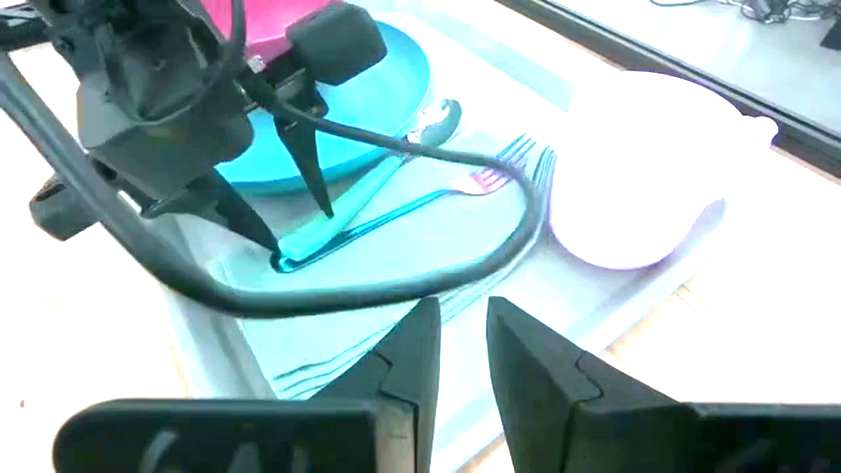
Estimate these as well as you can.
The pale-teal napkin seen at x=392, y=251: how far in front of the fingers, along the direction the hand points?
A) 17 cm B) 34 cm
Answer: A
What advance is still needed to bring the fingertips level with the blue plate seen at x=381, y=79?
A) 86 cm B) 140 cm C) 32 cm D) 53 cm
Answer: C
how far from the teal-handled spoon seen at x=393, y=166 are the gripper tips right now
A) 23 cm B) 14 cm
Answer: A
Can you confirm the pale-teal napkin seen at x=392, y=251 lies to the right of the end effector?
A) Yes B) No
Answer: B
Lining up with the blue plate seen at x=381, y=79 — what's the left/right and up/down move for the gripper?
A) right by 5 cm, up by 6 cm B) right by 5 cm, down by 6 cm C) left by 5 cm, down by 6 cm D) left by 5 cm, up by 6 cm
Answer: D
